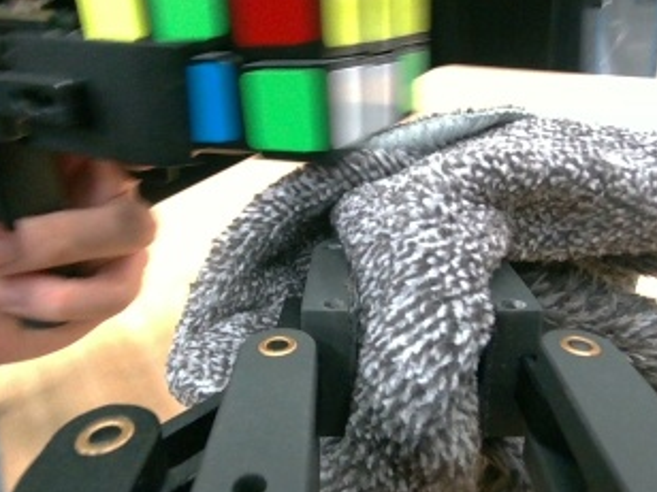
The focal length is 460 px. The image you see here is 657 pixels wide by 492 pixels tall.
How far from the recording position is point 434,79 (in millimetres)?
599

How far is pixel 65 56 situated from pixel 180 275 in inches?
10.99

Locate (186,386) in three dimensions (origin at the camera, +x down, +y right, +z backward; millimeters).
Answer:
(28, -28, -95)

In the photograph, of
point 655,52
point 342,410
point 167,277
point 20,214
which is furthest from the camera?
point 655,52

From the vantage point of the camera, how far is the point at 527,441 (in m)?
0.070

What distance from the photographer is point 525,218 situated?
3.35 inches

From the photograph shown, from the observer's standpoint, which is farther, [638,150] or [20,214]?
[20,214]

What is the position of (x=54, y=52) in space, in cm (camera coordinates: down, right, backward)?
(-3.8, -5.3, -9.4)

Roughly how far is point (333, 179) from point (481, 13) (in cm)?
144.3

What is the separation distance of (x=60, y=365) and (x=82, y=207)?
0.578 feet

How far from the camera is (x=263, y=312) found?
10.1 cm

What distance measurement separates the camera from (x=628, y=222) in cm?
8.4

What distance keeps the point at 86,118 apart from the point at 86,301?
10.4cm

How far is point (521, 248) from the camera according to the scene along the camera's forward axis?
0.088m

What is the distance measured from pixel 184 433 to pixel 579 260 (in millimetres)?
83

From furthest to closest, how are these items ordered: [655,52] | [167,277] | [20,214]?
1. [655,52]
2. [167,277]
3. [20,214]

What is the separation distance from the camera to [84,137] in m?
0.098

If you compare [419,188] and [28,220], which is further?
[28,220]

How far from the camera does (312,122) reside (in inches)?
3.36

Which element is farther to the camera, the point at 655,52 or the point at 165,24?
the point at 655,52

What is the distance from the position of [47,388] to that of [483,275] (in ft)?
0.982

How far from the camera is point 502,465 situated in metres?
0.082

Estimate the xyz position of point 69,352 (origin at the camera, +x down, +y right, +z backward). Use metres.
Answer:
(0.070, -0.169, -0.315)
